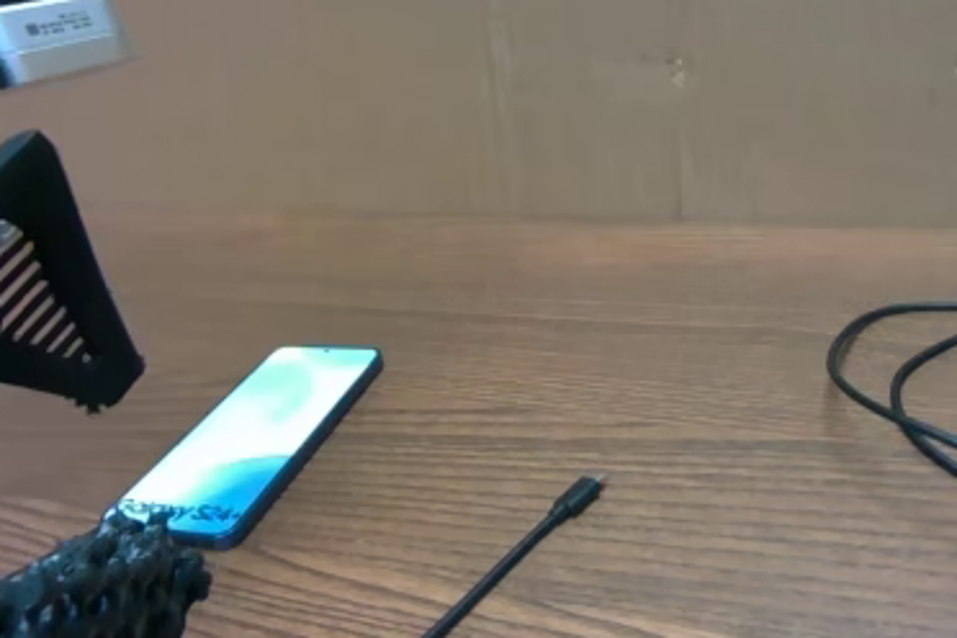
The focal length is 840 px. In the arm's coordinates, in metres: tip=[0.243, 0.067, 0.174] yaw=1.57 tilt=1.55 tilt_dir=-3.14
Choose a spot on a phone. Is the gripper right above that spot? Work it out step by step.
Phone: at (219, 479)
Where the gripper would land: below the picture
Gap right in the picture ≈ -0.203 m
Gap up in the picture ≈ 0.246 m
Picture right, in the arm's axes = (cos(yaw), sin(yaw)) = (cos(1.57), sin(1.57)) = (0.001, 1.000)
Picture up, in the arm's axes = (-sin(yaw), cos(yaw)) = (-1.000, 0.001)
Move = gap right · picture right + gap up · picture up = -0.203 · (0.001, 1.000) + 0.246 · (-1.000, 0.001) = (-0.246, -0.203) m
Target = tip + move = (0.243, 0.067) + (-0.246, -0.203) = (-0.003, -0.136) m
Distance to move = √((-0.246)² + (-0.203)²) = 0.319 m
Lined up (within 0.02 m)? 0.319 ≥ 0.02, so no
